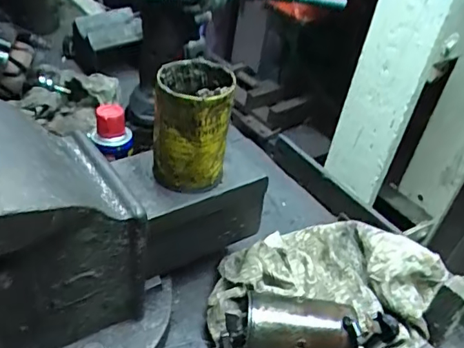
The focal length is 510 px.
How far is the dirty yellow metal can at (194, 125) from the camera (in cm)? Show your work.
Edges: (200, 58), (179, 191)
Real size: about 13.6 cm
Size in the image = sqrt((200 - 179)^2 + (191 - 58)^2) = 135 px
Depth = focal length * real size / size in the image = 510 * 13.6 / 135 = 51.4 cm
